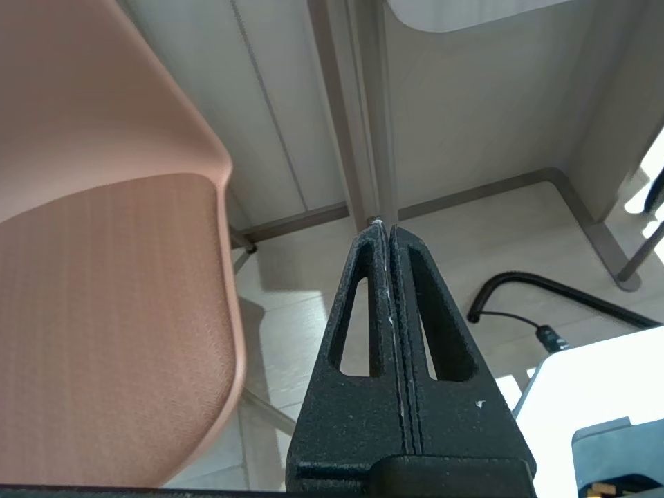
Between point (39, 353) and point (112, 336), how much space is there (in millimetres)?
78

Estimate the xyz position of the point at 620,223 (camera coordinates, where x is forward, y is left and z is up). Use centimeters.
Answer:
(92.1, -60.5, 5.3)

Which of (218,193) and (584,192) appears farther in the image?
(584,192)

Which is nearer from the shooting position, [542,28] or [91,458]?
[91,458]

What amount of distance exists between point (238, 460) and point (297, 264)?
41.9 centimetres

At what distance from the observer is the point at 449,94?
76.7 cm

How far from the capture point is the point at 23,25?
44.2 centimetres

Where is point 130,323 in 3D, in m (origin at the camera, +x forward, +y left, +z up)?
(0.443, 0.199, -0.073)

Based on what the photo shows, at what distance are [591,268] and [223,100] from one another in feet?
2.56

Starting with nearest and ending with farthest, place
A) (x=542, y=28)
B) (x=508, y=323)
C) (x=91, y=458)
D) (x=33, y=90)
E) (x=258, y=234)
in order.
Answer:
(x=91, y=458) → (x=33, y=90) → (x=542, y=28) → (x=508, y=323) → (x=258, y=234)

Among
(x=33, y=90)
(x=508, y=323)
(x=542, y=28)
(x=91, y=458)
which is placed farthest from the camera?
(x=508, y=323)

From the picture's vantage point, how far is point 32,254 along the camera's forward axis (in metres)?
0.51

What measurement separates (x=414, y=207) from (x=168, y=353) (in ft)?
2.39

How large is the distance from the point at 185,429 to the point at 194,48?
516 mm

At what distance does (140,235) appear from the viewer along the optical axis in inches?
19.47

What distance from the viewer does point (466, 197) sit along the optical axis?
1.01 m

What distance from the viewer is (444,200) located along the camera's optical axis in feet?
3.35

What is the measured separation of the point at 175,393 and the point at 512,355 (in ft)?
2.22

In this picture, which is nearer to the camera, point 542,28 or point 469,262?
point 542,28

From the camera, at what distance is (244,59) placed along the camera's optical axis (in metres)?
0.68

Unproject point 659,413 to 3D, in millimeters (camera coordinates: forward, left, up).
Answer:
(520, -394, -198)

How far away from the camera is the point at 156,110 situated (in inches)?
20.92

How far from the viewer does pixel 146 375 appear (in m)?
0.41
